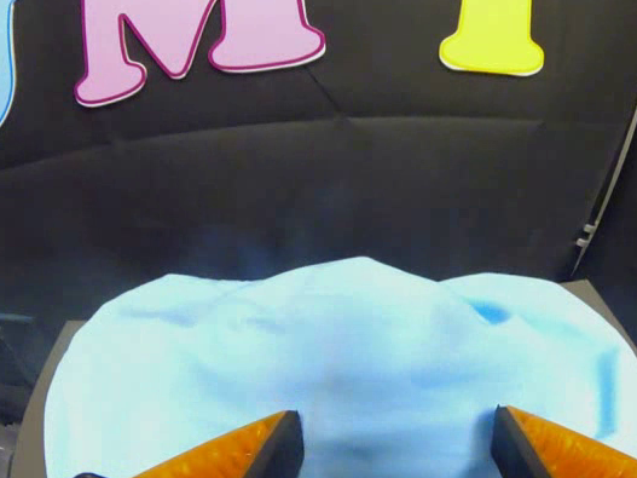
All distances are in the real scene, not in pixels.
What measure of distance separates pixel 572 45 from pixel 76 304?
0.988m

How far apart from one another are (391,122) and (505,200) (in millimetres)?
241

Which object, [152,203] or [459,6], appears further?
[152,203]

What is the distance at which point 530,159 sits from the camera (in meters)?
0.534

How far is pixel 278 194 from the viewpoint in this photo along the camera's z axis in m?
0.561

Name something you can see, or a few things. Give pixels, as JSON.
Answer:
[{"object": "grey counter", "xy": [34, 405]}, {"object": "pale blue shirt", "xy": [343, 347]}]

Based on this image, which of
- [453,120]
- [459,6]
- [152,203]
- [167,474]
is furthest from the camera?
[152,203]

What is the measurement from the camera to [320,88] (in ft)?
1.560

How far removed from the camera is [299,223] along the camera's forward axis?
59.0 cm

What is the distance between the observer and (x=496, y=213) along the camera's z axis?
59.2 centimetres

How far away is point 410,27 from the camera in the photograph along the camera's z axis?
0.425 meters

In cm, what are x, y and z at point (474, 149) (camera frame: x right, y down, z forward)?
(21.9, -15.1, 52.6)

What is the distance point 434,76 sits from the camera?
18.27 inches

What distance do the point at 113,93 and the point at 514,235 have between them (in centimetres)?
68.2

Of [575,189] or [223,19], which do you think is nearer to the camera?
[223,19]

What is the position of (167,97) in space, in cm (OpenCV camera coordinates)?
(-20.9, -21.1, 47.0)

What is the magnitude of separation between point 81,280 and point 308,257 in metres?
0.430

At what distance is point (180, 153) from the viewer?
51.7cm
